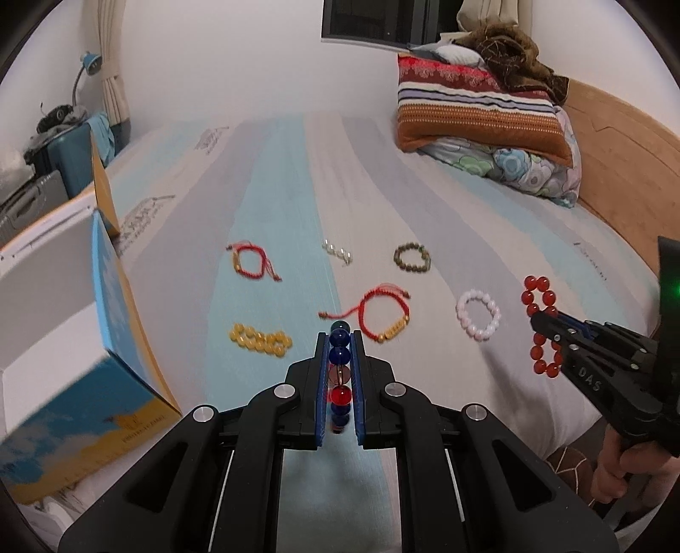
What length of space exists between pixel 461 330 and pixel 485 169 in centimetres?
76.0

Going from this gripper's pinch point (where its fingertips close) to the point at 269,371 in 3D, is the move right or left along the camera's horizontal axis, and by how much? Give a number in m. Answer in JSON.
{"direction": "left", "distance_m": 0.064}

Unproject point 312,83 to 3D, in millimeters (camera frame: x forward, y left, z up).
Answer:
(927, 115, 876)

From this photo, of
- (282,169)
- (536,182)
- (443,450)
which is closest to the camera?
(443,450)

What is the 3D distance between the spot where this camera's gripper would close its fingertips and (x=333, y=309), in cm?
15.2

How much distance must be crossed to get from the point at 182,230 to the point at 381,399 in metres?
0.434

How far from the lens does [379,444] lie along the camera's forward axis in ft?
0.203

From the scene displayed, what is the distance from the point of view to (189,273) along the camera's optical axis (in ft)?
1.001

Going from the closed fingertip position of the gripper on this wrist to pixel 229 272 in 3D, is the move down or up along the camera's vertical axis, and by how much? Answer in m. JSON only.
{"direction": "up", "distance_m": 0.044}

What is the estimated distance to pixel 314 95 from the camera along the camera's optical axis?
0.968m

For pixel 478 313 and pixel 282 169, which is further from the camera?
pixel 282 169

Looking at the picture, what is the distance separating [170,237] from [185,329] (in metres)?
0.207

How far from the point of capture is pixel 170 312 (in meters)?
0.257

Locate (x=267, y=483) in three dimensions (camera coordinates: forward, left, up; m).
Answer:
(0.040, 0.015, -0.042)

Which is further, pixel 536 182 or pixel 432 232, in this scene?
pixel 536 182

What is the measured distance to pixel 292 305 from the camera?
0.283 meters

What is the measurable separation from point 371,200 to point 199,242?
331mm

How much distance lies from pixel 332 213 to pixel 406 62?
0.814 m

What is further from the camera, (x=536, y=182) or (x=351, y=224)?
(x=536, y=182)

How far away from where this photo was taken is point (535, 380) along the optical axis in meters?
0.227

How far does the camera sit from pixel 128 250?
1.092 ft

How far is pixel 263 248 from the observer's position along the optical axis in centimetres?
35.5

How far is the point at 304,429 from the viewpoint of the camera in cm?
6.2

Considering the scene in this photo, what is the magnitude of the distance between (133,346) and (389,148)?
92.6cm

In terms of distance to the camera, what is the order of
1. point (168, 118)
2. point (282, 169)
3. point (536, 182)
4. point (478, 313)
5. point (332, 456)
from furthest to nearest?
point (168, 118) → point (536, 182) → point (282, 169) → point (478, 313) → point (332, 456)

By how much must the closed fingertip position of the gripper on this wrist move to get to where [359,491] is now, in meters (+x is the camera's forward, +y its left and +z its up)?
(0.026, -0.017, -0.133)

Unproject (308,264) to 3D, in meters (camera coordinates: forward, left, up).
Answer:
(0.335, 0.038, 0.019)
